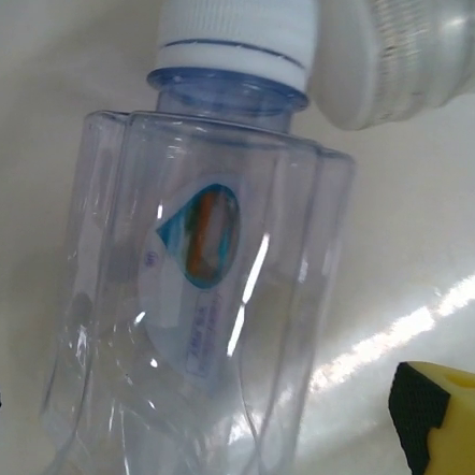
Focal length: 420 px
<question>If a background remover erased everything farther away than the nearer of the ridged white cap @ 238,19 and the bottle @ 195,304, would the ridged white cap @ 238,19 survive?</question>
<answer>yes</answer>
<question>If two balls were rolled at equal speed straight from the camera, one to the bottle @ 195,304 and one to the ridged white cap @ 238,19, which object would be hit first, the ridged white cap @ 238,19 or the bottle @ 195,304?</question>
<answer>the ridged white cap</answer>
